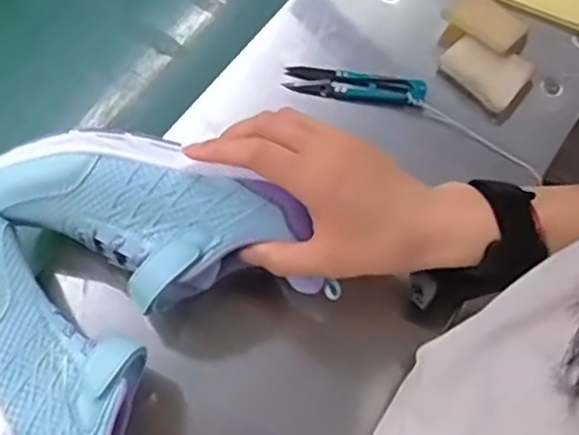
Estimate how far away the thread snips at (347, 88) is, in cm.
53.6
